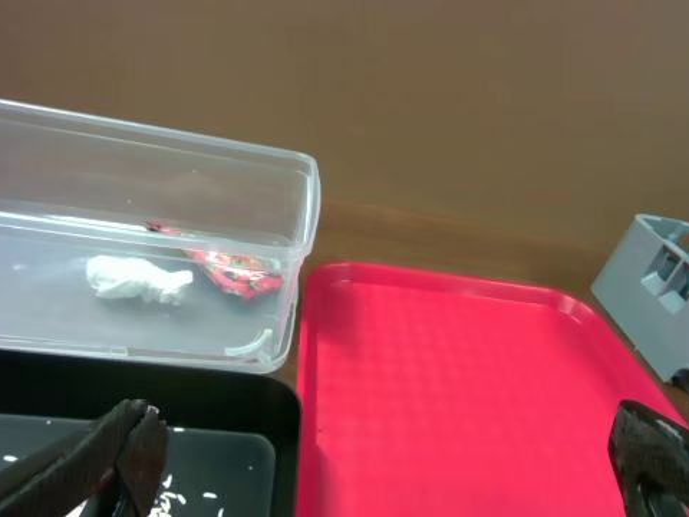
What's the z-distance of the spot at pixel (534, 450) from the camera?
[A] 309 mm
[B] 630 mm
A
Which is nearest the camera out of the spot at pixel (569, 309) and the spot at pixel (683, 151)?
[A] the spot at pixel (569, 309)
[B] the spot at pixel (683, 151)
A
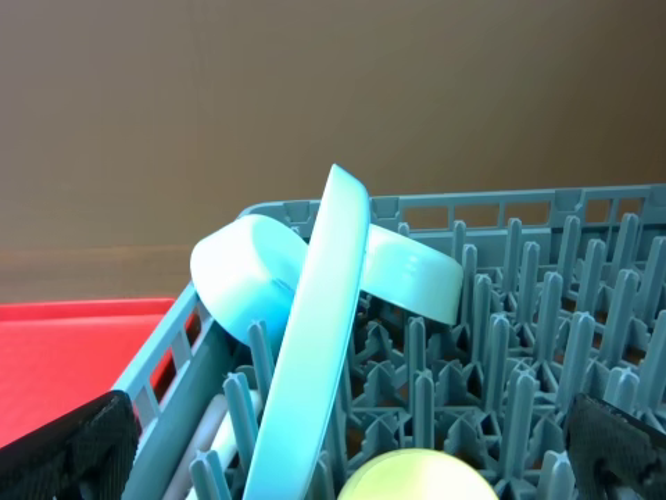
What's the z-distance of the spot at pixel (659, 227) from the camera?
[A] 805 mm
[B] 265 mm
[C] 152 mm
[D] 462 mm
D
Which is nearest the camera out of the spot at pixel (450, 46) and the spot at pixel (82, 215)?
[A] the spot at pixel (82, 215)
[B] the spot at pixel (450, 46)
B
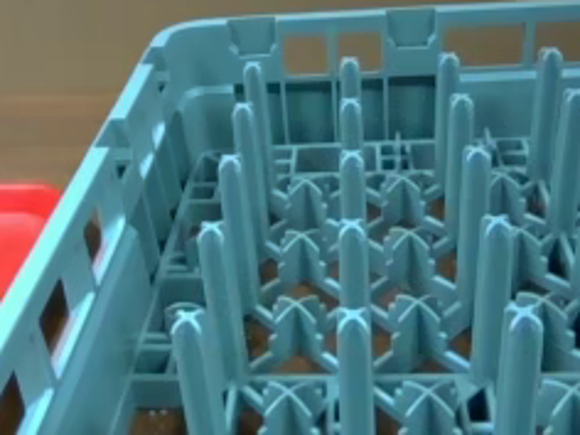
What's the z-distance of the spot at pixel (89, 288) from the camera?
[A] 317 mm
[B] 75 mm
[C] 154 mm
A
